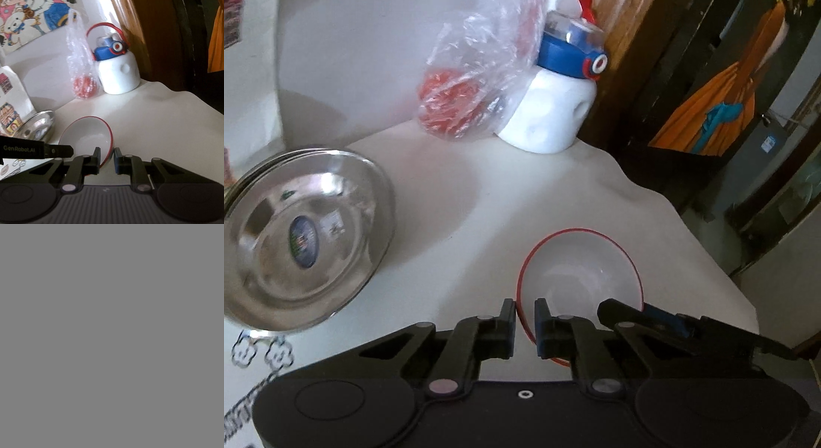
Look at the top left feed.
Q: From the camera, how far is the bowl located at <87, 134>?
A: The depth is 18.1 centimetres.
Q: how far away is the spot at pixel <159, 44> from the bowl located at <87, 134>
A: 35.4 centimetres
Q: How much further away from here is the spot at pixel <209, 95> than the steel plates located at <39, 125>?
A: Estimated 23.3 centimetres.
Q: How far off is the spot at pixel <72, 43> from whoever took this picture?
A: Its depth is about 28.1 centimetres.
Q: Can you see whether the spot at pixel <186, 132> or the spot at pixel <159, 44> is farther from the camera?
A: The spot at pixel <159, 44>, it's more distant.
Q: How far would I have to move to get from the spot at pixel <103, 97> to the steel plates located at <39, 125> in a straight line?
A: approx 19.3 centimetres
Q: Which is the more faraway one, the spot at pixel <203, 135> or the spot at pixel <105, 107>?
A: It's the spot at pixel <105, 107>.
